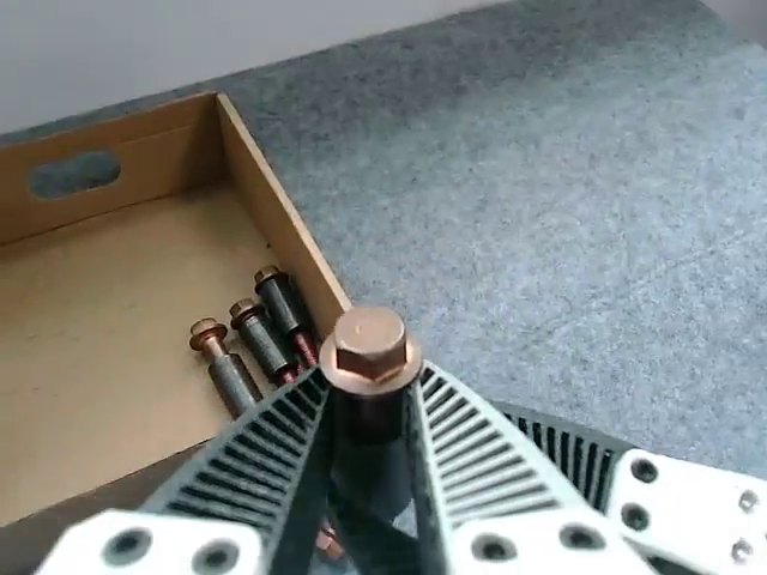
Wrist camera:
Prompt: Does the copper bolt at 209,334 span more than 4cm in width? Return a boolean.
Response: false

Prompt: the move from the cardboard box at 113,266 to the copper bolt at 209,334 in camera left/right, up/down, forward/back? Roughly is fine.
Response: 6cm to the right, 4cm down, 3cm back

